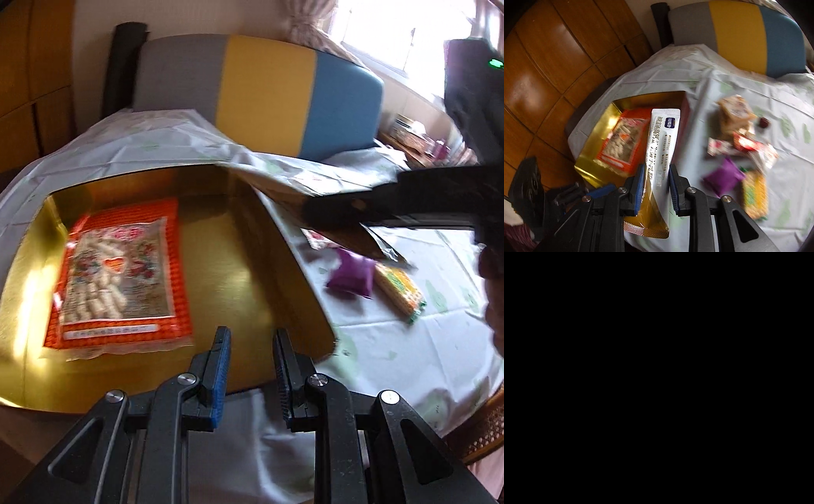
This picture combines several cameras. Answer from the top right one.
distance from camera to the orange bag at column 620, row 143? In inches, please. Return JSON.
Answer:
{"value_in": 12.2}
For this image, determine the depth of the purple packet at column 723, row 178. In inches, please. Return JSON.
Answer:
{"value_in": 6.3}
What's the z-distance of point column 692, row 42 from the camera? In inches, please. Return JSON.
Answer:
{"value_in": 26.6}
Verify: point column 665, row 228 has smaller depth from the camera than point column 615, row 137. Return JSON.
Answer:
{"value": true}
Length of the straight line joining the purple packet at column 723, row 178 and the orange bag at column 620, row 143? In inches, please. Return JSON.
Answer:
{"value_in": 10.1}
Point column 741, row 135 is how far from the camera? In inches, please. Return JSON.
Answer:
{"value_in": 7.3}
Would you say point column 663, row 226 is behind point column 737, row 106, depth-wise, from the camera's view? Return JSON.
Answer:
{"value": false}
